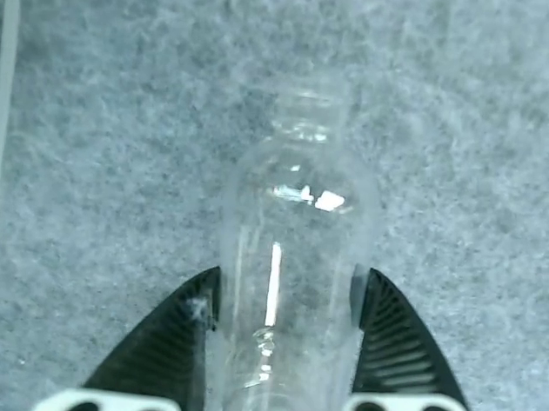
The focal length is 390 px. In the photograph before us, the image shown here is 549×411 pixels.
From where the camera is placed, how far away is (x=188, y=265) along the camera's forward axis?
0.437 feet

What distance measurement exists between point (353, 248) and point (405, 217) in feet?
0.064

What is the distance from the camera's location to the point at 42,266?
134mm

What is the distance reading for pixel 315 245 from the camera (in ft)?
0.403

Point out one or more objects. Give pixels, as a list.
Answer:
- clear bottle (296, 259)

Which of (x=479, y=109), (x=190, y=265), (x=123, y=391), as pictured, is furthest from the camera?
(x=190, y=265)

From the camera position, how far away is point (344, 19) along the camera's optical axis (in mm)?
106

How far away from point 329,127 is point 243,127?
0.083 feet

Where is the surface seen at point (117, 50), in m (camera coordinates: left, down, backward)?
(0.043, -0.043, -0.110)

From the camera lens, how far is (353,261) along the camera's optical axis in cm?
12.5

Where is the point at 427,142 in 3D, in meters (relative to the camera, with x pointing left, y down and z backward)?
(-0.046, -0.019, -0.117)

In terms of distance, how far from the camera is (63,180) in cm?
12.3

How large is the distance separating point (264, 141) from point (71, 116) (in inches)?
2.23

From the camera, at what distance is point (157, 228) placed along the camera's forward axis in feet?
0.421

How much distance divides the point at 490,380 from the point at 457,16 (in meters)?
0.129

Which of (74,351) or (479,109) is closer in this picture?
(479,109)

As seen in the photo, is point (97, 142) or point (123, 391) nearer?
point (123, 391)

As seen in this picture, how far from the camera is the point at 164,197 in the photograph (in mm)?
125
